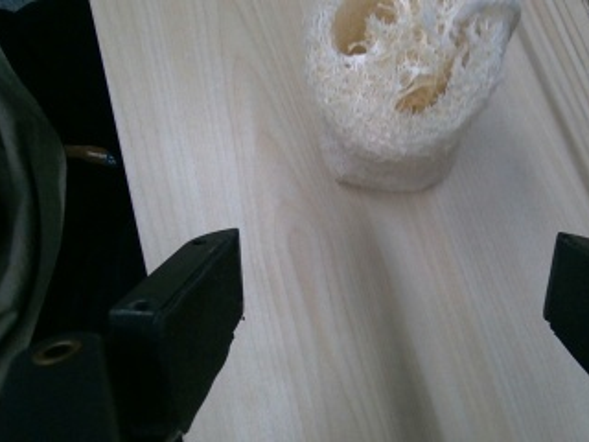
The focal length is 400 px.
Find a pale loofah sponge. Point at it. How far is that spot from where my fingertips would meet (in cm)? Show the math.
Where the fingertips would meet: at (386, 244), depth ≈ 11.2 cm
Pale loofah sponge: at (405, 56), depth ≈ 11.4 cm
Ahead = object depth − fingertip depth = 11.4 − 11.2 = 0.2 cm
Right of the fingertips ≈ 0.6 cm
Down from the fingertips ≈ -5.3 cm
Straight-line distance = √(ahead² + right² + down²) = √(0.2² + 0.6² + (-5.3)²) = 5.3 cm
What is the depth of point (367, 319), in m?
0.176
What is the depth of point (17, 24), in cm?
30.6
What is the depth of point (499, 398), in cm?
16.8
